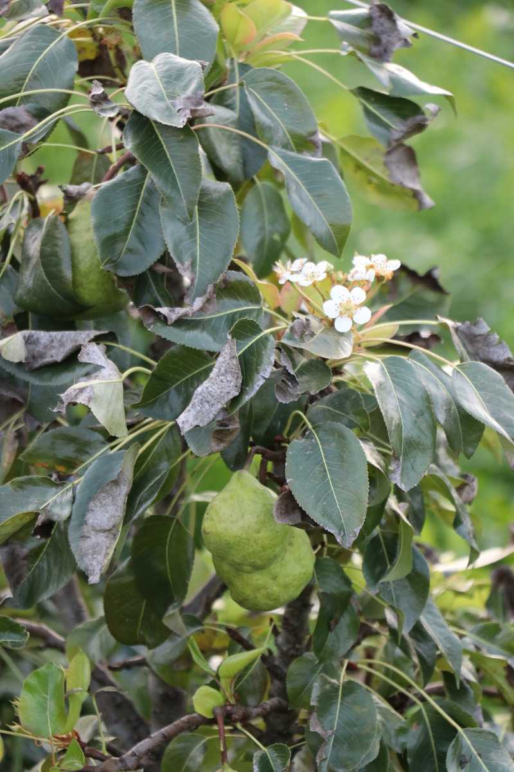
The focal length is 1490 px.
Operator: distance from the green pear fruit at (91, 267) to the flower cluster at (339, 293) in inches? Reply in plain English.
Robot: The distance is about 6.5 in.
Operator: how long is the thing, the diseased leaf at (100, 511)
Give it in inches. Reply in plain English.
Robot: Probably 3.1 in.
Operator: How long is it, the white blossom at (372, 267) in inches? Reply in plain English.
Robot: That's around 1.3 in.
Operator: Give the depth of the green pear fruit at (91, 267) relative to the camera. Give it in inches. Reply in plain English.
Robot: That's 38.1 in.
